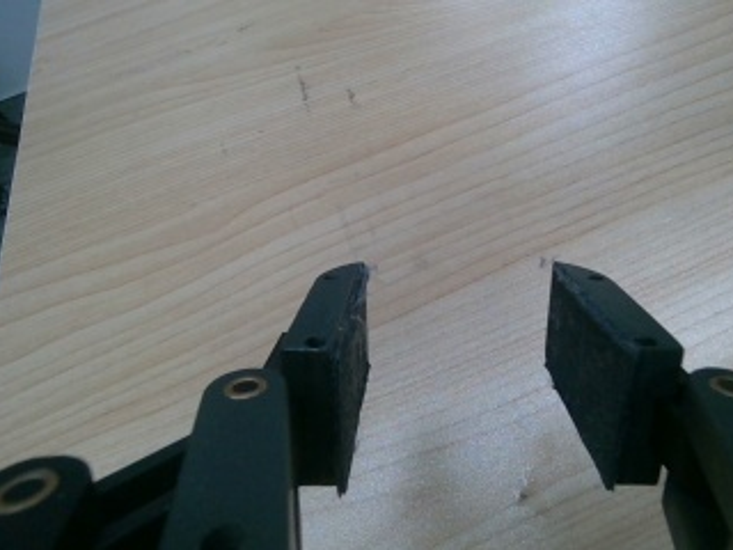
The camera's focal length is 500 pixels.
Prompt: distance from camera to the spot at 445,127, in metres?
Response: Estimated at 0.206 m.

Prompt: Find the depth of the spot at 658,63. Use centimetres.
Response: Close to 19.7 cm.

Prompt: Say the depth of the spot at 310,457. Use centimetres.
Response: I'd say 8.0 cm.

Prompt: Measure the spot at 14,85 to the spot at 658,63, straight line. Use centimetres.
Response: Close to 154.3 cm.

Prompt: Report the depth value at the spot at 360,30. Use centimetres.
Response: 25.6 cm, roughly.

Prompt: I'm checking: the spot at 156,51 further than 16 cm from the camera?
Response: yes

